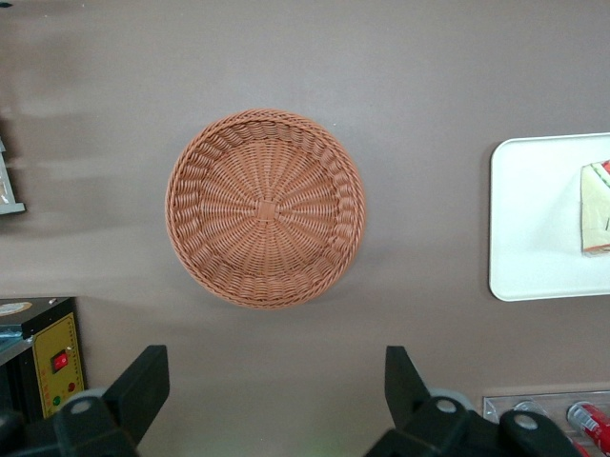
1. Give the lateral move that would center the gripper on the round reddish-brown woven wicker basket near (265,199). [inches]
left by 2.0
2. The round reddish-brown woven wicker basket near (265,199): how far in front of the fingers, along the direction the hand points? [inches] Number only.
16.7
